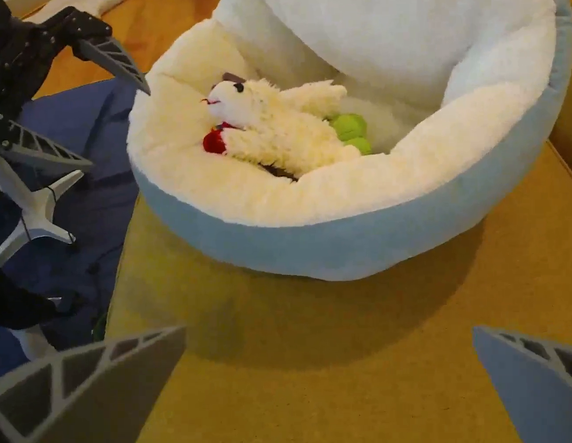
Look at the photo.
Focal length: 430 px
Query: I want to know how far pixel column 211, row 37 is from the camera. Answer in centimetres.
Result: Maybe 58.7 centimetres.
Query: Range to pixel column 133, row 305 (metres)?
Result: Around 0.562 metres.
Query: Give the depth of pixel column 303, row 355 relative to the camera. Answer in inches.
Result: It's 18.1 inches away.
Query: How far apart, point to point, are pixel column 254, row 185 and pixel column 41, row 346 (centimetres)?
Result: The distance is about 123.7 centimetres.
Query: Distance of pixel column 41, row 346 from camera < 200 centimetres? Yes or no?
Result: Yes
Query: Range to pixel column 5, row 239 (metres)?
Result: Roughly 1.656 metres.
